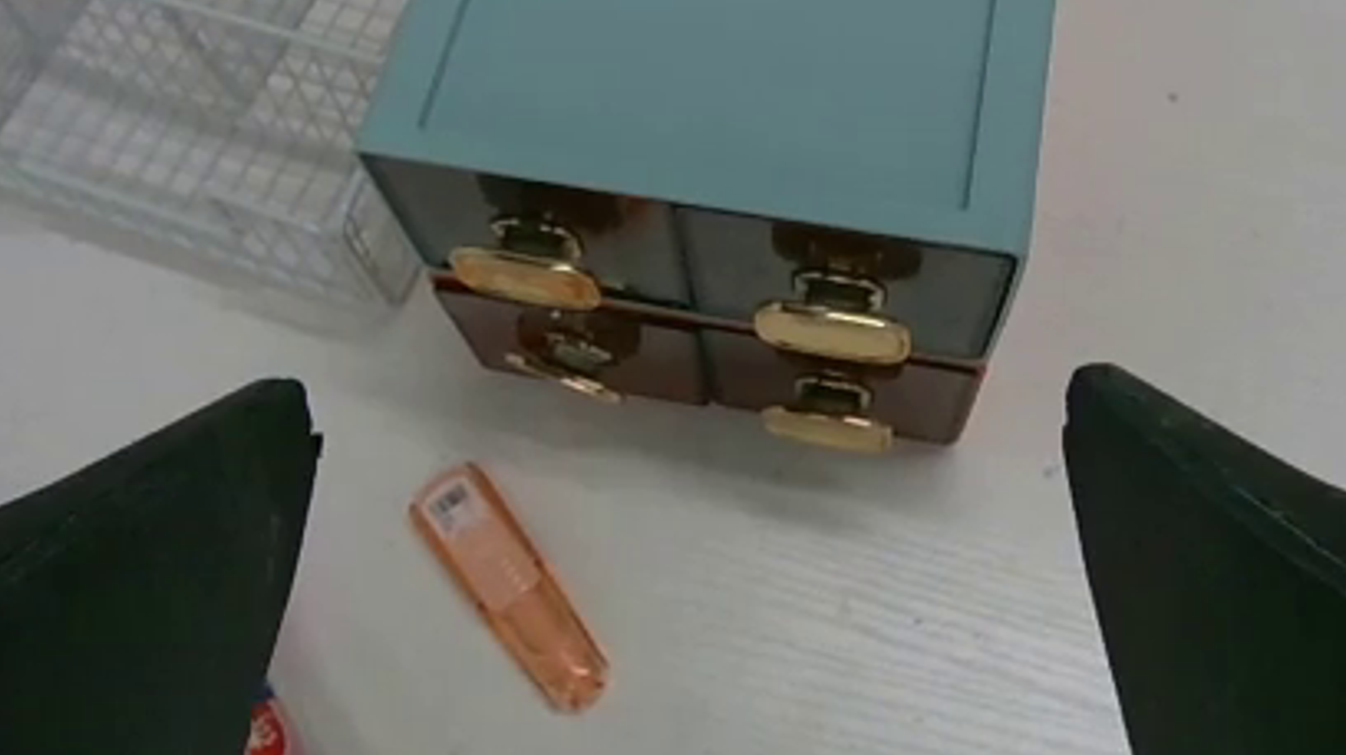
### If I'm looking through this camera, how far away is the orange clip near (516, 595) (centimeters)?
39.8 centimeters.

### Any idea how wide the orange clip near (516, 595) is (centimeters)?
2.5 centimeters.

